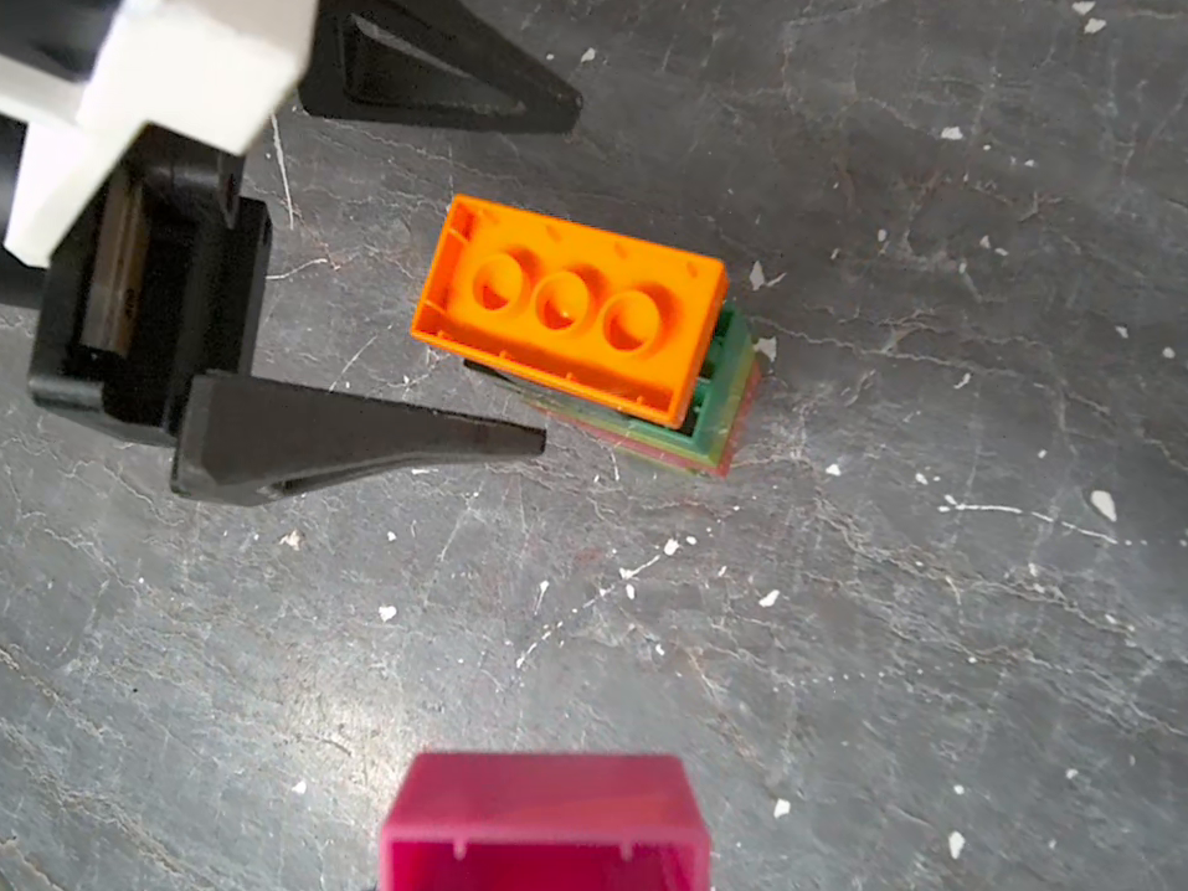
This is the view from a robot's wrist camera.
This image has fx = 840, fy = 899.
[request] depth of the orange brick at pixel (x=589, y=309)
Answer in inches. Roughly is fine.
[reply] about 7 inches
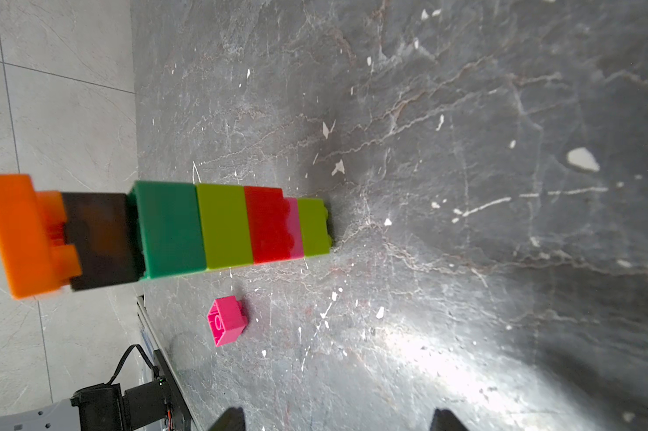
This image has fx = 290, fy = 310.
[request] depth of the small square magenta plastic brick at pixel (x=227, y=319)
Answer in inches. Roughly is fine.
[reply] about 10 inches
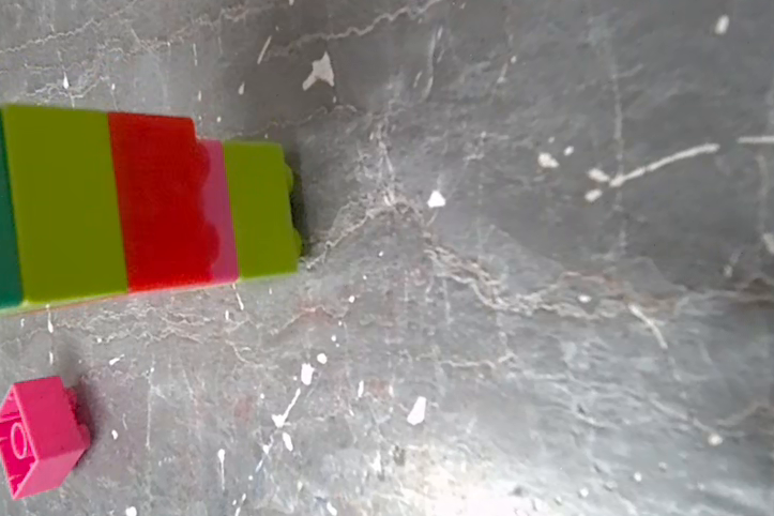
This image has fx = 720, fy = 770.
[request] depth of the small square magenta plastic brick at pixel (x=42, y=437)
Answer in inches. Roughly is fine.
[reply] about 11 inches
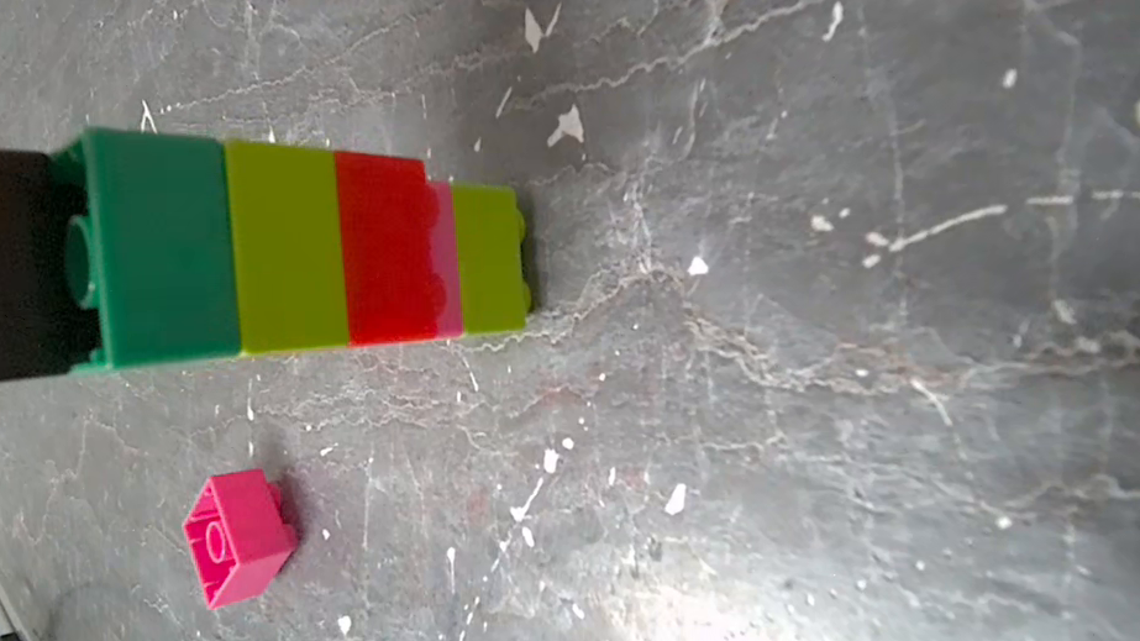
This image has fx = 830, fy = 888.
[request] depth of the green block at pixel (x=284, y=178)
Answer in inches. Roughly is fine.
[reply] about 6 inches
